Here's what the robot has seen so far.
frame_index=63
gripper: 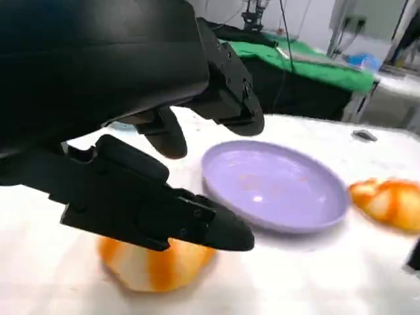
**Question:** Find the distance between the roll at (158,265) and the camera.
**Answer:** 207 millimetres.

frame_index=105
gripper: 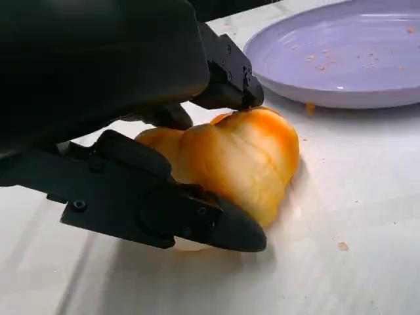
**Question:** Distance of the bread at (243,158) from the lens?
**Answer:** 120 millimetres.

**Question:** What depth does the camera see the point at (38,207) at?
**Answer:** 190 millimetres.

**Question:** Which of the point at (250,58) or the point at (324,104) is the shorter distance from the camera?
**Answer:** The point at (324,104).

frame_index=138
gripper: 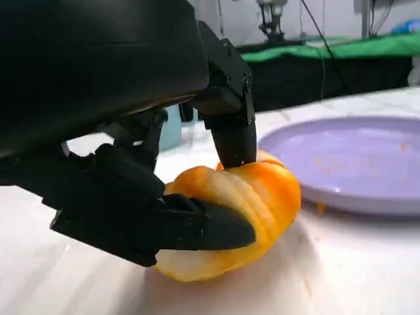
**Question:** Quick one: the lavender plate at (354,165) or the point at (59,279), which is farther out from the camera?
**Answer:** The lavender plate at (354,165).

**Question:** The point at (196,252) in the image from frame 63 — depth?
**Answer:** 227 millimetres.

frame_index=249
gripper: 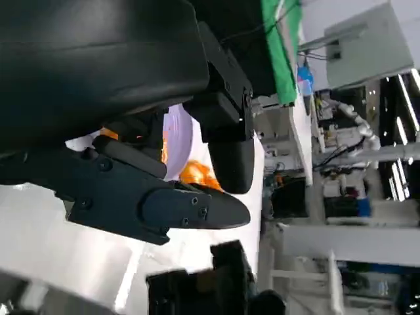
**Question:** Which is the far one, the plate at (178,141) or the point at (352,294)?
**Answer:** The point at (352,294).

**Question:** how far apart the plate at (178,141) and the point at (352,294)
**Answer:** 4742 millimetres.

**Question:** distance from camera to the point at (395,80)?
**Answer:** 3953 millimetres.

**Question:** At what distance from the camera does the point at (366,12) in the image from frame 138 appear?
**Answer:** 1369 millimetres.

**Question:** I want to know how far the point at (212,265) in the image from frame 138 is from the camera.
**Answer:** 126 millimetres.

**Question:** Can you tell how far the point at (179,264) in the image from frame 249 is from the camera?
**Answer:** 403 millimetres.

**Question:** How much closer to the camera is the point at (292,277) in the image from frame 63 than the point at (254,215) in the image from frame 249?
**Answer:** 505 millimetres.

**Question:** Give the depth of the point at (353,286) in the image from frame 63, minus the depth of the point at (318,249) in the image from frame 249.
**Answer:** -2716 millimetres.

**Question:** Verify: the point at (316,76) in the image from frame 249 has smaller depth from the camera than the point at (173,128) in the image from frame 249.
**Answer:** No.

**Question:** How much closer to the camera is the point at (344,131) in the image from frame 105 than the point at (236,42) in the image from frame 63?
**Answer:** 856 millimetres.

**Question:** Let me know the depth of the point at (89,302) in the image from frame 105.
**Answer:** 125 millimetres.

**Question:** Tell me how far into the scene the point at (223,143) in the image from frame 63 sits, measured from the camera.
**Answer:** 397 millimetres.

